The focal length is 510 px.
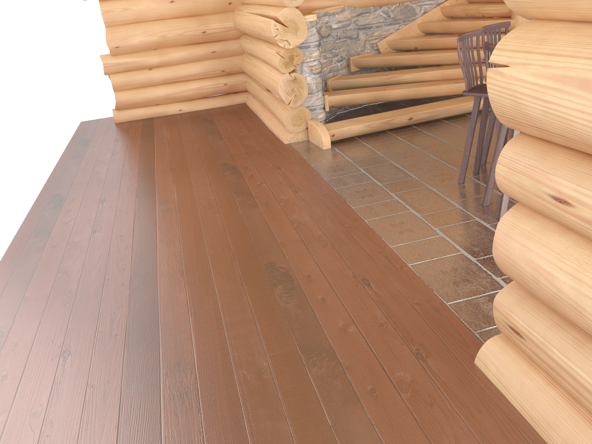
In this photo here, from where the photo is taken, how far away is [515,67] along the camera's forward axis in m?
1.97

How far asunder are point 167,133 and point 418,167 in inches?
165

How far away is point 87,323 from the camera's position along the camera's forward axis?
11.1 feet

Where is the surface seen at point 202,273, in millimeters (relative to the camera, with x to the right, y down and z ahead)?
(-695, 381, 3814)

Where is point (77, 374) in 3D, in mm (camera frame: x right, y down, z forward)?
(-1242, 868, 2910)

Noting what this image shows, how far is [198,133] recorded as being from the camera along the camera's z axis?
301 inches

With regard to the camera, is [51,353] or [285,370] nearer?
[285,370]

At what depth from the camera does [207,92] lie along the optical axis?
29.9 feet

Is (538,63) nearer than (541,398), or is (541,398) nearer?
(538,63)

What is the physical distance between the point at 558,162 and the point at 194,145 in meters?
5.72

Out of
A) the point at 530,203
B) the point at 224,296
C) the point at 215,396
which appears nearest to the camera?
the point at 530,203

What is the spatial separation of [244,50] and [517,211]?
23.7 feet

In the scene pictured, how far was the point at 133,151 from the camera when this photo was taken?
7.13 m

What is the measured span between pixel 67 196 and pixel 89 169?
98 cm

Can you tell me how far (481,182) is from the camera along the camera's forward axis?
15.7ft

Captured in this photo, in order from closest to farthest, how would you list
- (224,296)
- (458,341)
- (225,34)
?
(458,341) → (224,296) → (225,34)

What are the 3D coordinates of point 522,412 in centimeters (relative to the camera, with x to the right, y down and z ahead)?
(102, 86, 231)

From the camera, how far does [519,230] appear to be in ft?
7.27

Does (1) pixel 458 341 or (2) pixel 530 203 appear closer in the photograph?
(2) pixel 530 203

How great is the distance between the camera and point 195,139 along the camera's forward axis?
7.36 meters

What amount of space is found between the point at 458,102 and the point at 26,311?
5.63 metres

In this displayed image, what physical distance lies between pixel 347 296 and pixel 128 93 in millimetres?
6895

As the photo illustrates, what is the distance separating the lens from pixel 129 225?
4790mm
